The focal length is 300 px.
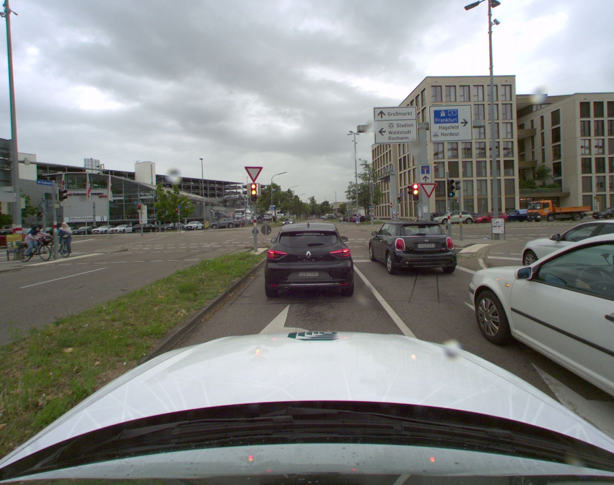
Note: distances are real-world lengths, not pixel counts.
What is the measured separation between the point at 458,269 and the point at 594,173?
235ft

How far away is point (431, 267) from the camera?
8.81 meters

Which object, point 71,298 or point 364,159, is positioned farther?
point 364,159

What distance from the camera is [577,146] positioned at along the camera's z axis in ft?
184

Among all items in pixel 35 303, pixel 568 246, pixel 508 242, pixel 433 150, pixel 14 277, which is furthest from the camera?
pixel 433 150

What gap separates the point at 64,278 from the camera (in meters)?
8.80

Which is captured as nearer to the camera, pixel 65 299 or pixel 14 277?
pixel 65 299

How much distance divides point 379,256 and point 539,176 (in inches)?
2745

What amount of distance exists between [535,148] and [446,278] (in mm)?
78558

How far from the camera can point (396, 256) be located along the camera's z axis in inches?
303

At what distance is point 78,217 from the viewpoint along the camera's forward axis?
58.8m

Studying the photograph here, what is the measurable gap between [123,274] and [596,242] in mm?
10101

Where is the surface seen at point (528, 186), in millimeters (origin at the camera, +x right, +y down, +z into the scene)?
(45687, -11478, 61605)

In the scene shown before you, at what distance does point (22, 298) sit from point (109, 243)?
66.2 ft

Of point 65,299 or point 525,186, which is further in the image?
point 525,186

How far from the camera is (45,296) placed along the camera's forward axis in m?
6.50

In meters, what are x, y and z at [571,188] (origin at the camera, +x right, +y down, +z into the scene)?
(51.69, -10.47, 58.37)

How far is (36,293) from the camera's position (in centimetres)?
699

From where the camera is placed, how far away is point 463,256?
10841mm

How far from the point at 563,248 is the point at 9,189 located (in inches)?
837

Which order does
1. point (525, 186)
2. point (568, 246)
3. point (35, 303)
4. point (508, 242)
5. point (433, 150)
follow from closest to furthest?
point (568, 246) → point (35, 303) → point (508, 242) → point (433, 150) → point (525, 186)

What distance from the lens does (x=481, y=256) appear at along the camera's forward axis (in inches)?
419

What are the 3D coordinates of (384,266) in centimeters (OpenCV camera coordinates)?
(235, 68, 933)
